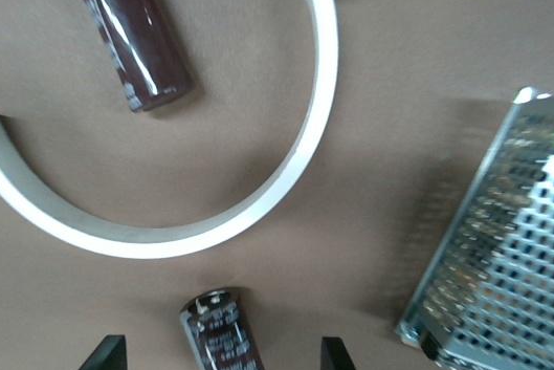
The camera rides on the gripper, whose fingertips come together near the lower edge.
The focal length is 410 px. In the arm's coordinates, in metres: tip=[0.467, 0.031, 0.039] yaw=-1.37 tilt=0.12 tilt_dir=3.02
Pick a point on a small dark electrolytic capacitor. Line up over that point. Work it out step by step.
Small dark electrolytic capacitor: pixel (224, 346)
Going straight down, the gripper lands at: (227, 337)
Gap right in the image ≈ -0.002 m
Gap up in the image ≈ -0.005 m
Image right, in the arm's axes = (cos(yaw), sin(yaw)) = (cos(-1.37), sin(-1.37)) = (0.199, -0.980)
Image up, in the arm's axes = (-sin(yaw), cos(yaw)) = (0.980, 0.199)
Move = gap right · image right + gap up · image up = -0.002 · (0.199, -0.980) + (-0.005) · (0.980, 0.199) = (-0.005, 0.001) m
Target = tip + move = (0.467, 0.031) + (-0.005, 0.001) = (0.462, 0.032) m
Distance to move = √((-0.005)² + 0.001²) = 0.005 m
Lined up already (within 0.02 m)? 0.005 < 0.02, so yes
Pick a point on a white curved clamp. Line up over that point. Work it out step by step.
White curved clamp: pixel (172, 234)
Going straight down, the gripper lands at: (227, 337)
Gap right in the image ≈ -0.025 m
Gap up in the image ≈ 0.047 m
Image right, in the arm's axes = (cos(yaw), sin(yaw)) = (cos(-1.37), sin(-1.37)) = (0.199, -0.980)
Image up, in the arm's axes = (-sin(yaw), cos(yaw)) = (0.980, 0.199)
Move = gap right · image right + gap up · image up = -0.025 · (0.199, -0.980) + 0.047 · (0.980, 0.199) = (0.041, 0.034) m
Target = tip + move = (0.467, 0.031) + (0.041, 0.034) = (0.508, 0.065) m
Distance to move = √(0.041² + 0.034²) = 0.053 m
Lined up already (within 0.02 m)? 0.053 ≥ 0.02, so no
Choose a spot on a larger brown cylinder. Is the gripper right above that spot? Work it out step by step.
Larger brown cylinder: pixel (130, 30)
Going straight down, the gripper lands at: (227, 337)
Gap right in the image ≈ -0.033 m
Gap up in the image ≈ 0.131 m
Image right, in the arm's axes = (cos(yaw), sin(yaw)) = (cos(-1.37), sin(-1.37)) = (0.199, -0.980)
Image up, in the arm's axes = (-sin(yaw), cos(yaw)) = (0.980, 0.199)
Move = gap right · image right + gap up · image up = -0.033 · (0.199, -0.980) + 0.131 · (0.980, 0.199) = (0.122, 0.058) m
Target = tip + move = (0.467, 0.031) + (0.122, 0.058) = (0.589, 0.089) m
Distance to move = √(0.122² + 0.058²) = 0.135 m
Lined up (within 0.02 m)? 0.135 ≥ 0.02, so no
